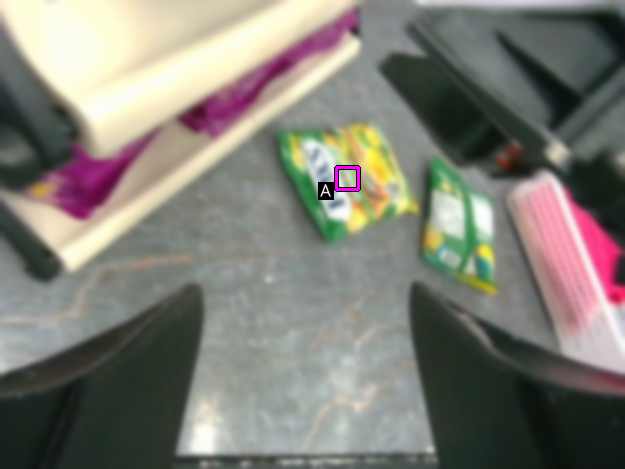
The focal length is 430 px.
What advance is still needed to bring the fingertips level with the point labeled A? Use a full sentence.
Moving straight along its axis, the tool tip reaches the level of the point labeled A after 284 mm.
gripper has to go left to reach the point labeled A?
nope
